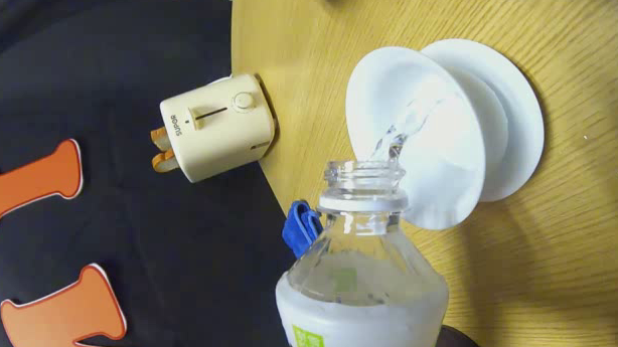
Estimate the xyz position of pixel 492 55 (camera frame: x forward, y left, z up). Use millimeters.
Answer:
(107, -70, 58)

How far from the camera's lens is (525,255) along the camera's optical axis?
0.13 m

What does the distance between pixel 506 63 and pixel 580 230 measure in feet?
0.27

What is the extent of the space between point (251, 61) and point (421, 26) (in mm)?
318

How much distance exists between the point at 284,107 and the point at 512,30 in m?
0.30

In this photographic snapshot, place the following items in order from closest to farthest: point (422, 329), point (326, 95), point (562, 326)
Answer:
1. point (422, 329)
2. point (562, 326)
3. point (326, 95)

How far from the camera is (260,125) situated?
1.446ft

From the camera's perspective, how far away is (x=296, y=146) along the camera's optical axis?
1.269 feet

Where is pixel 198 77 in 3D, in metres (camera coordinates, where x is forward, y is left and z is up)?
(0.650, 0.243, 0.242)

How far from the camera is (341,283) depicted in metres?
0.08

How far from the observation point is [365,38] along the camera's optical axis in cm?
18.3

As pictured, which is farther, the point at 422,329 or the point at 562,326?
the point at 562,326

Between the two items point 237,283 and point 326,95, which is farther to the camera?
point 237,283

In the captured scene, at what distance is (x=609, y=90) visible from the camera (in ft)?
0.23

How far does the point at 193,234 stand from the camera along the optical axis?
543 millimetres

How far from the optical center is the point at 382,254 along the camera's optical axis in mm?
88

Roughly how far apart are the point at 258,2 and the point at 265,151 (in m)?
0.28

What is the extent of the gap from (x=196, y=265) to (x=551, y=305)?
1.724 feet

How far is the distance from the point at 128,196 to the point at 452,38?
576 millimetres

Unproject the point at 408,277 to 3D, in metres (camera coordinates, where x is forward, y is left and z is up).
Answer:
(0.083, -0.028, -0.033)

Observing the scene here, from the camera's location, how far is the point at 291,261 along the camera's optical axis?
56.7cm

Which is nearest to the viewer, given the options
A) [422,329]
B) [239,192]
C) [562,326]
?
[422,329]
